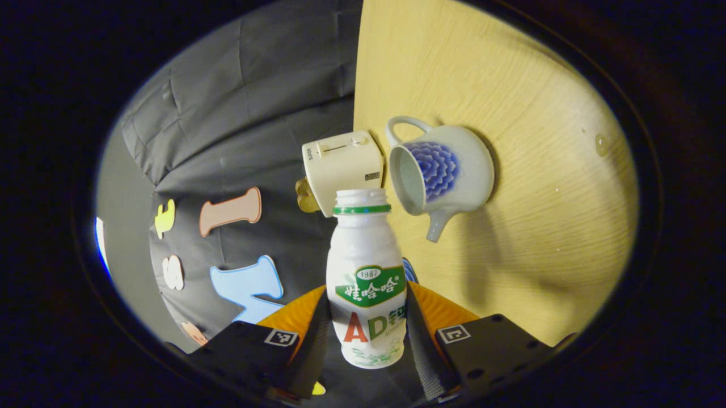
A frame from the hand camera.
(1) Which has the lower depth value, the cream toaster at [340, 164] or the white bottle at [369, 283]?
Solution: white bottle
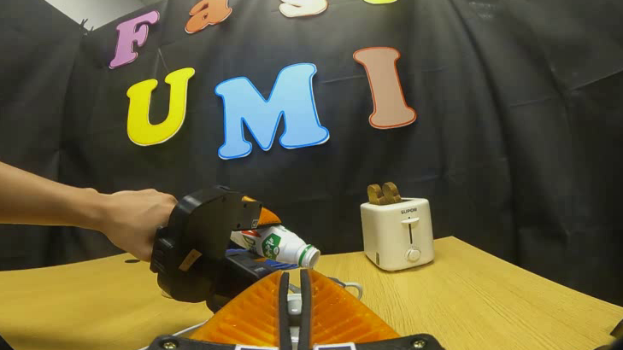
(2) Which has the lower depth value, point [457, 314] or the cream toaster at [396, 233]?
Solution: point [457, 314]
